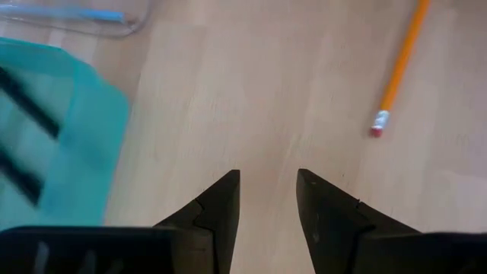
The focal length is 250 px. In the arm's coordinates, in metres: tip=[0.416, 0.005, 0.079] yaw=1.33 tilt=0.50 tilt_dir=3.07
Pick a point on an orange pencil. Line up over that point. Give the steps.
Orange pencil: at (379, 129)
Spot straight below the gripper: (269, 179)
Gap right in the picture: about 0.083 m
Gap up in the picture: about 0.036 m
Picture right, in the arm's axes = (cos(yaw), sin(yaw)) = (cos(1.33), sin(1.33)) = (0.238, 0.971)
Picture up, in the arm's axes = (-sin(yaw), cos(yaw)) = (-0.971, 0.238)
Move = gap right * picture right + gap up * picture up = 0.083 * (0.238, 0.971) + 0.036 * (-0.971, 0.238) = (-0.015, 0.089) m
Goal = tip + move = (0.416, 0.005) + (-0.015, 0.089) = (0.401, 0.094) m
Distance to move = sqrt((-0.015)^2 + 0.089^2) = 0.090 m
Lined up before the move (within 0.02 m)? 0.090 >= 0.02, so no
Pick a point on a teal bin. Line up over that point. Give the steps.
Teal bin: at (71, 160)
Spot straight below the gripper: (269, 179)
Gap right in the picture: about -0.122 m
Gap up in the picture: about 0.012 m
Picture right, in the arm's axes = (cos(yaw), sin(yaw)) = (cos(1.33), sin(1.33)) = (0.238, 0.971)
Picture up, in the arm's axes = (-sin(yaw), cos(yaw)) = (-0.971, 0.238)
Move = gap right * picture right + gap up * picture up = -0.122 * (0.238, 0.971) + 0.012 * (-0.971, 0.238) = (-0.041, -0.116) m
Goal = tip + move = (0.416, 0.005) + (-0.041, -0.116) = (0.375, -0.111) m
Distance to move = sqrt((-0.041)^2 + (-0.116)^2) = 0.123 m
Lined up before the move (within 0.02 m)? 0.123 >= 0.02, so no
